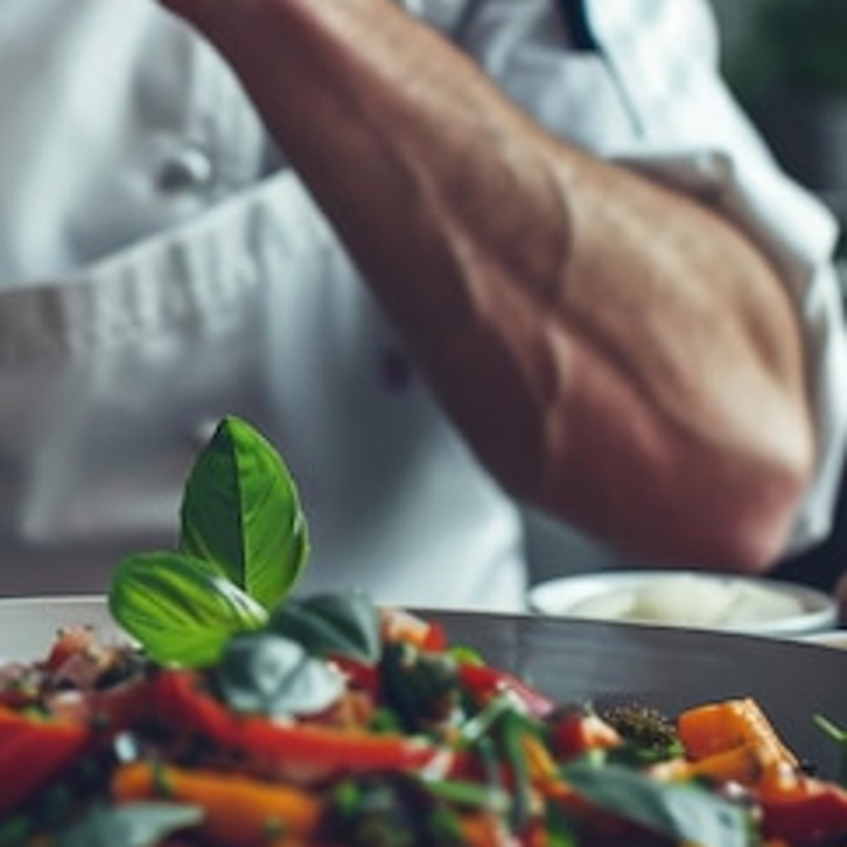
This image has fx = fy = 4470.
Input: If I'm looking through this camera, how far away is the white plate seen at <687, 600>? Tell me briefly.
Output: Estimated at 1.59 m.
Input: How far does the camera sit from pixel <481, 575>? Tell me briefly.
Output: Close to 2.11 m.
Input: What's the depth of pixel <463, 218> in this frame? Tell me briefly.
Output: It's 1.93 m away.
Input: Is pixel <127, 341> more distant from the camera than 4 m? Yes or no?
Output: no
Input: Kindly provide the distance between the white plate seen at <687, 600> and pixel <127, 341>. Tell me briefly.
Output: About 0.49 m, straight-line.
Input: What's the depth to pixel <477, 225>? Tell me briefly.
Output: Approximately 1.93 m.
